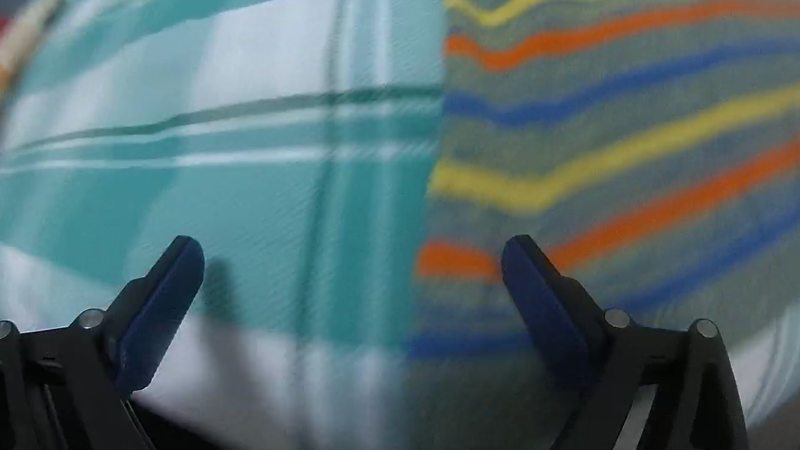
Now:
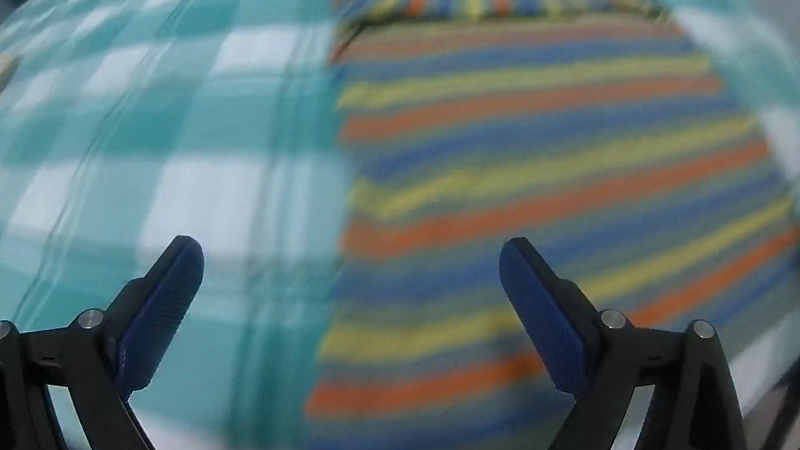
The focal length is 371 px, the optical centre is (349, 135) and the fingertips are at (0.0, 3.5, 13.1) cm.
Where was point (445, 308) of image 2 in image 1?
[578, 133]
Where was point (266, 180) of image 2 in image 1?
[337, 14]
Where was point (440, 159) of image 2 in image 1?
out of view
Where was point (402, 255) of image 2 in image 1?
[518, 65]
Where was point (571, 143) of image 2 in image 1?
out of view
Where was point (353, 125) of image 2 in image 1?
out of view
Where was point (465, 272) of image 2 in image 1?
[596, 88]
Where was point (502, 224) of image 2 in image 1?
[628, 32]
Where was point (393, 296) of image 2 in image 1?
[515, 115]
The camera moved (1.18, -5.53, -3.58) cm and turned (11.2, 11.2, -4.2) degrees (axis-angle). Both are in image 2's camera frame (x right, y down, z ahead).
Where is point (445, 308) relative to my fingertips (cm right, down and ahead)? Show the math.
Match in image 1: (578, 133)
Lens distortion: too large to triangulate
Depth by eye ≈ 15.1 cm
Right of the camera ≈ 4.3 cm
Down from the camera ≈ 7.9 cm
Offset = (right, down, depth) - fingertips = (4.3, 7.9, 15.1) - (0.0, 3.5, 13.1) = (4.3, 4.4, 2.0) cm
Would the fingertips close on that exact spot? no
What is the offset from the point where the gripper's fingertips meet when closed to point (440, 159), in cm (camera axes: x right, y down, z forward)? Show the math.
Match in image 1: out of view, so can't triangulate
Depth by eye ≈ 20.8 cm
Right of the camera = (x - centre x) × depth / focal length = (440 - 349) × 20.8 / 371 = 5.1 cm
Down from the camera = (y - centre y) × depth / focal length = (159 - 135) × 20.8 / 371 = 1.3 cm
Offset = (right, down, depth) - fingertips = (5.1, 1.3, 20.8) - (0.0, 3.5, 13.1) = (5.1, -2.2, 7.7) cm
Would the fingertips close on that exact spot? no
